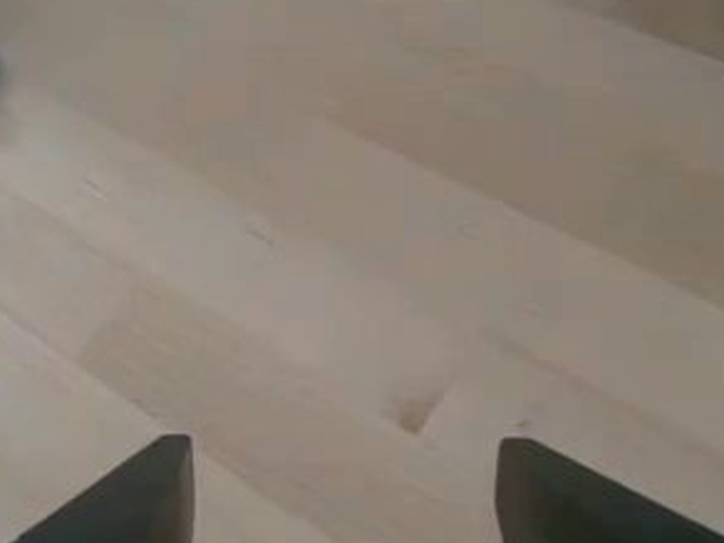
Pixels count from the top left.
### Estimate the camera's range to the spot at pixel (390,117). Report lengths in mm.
Around 341 mm.

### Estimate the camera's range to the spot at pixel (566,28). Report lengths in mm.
Around 346 mm.

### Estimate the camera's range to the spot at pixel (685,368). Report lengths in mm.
Around 283 mm.

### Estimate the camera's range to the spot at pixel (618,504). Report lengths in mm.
Around 82 mm.

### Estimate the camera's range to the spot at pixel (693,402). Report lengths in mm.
Around 278 mm.

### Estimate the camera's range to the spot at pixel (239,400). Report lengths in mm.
Around 299 mm.

